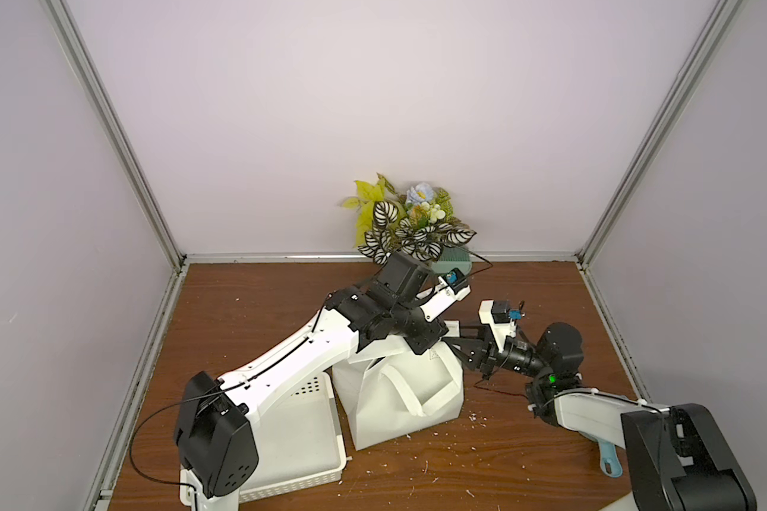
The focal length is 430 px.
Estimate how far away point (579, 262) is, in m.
1.255
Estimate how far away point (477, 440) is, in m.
0.899
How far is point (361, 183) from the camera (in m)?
1.081
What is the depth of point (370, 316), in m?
0.577
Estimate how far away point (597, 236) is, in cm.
117.5
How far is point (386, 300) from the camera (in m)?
0.622
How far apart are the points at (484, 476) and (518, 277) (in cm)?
57.4
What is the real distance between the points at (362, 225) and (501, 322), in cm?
45.6
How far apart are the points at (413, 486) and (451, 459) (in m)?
0.096
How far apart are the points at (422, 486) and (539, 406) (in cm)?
29.1
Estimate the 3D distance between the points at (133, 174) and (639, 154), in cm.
118.2
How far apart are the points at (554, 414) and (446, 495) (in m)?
0.283
